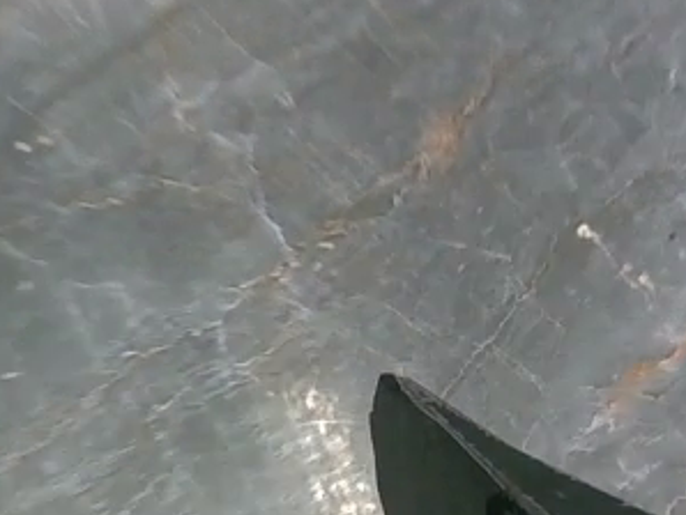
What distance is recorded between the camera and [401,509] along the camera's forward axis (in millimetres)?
135

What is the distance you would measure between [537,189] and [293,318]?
0.09 m

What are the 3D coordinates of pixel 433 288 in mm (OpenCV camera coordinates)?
(28, 10, 301)

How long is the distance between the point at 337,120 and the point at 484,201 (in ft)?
0.18

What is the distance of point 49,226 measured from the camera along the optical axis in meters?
0.28

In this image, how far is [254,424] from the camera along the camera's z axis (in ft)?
0.94

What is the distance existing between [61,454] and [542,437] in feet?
0.51

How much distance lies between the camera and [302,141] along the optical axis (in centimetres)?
29.6

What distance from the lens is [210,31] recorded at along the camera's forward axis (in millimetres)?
293

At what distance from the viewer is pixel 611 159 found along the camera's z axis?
1.033 feet

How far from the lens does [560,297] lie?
1.011ft

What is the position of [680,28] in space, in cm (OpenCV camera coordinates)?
(11.0, -7.6, 32.3)

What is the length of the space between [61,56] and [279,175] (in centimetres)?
8.1

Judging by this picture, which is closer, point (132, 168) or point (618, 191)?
point (132, 168)

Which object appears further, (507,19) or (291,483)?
(507,19)

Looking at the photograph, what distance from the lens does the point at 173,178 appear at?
287 mm

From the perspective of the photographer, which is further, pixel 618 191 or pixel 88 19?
pixel 618 191

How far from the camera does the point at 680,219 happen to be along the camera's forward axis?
0.32 meters

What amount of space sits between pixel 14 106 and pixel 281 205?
3.64 inches

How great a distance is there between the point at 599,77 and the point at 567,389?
10.4cm

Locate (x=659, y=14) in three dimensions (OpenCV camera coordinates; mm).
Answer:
(104, -81, 322)
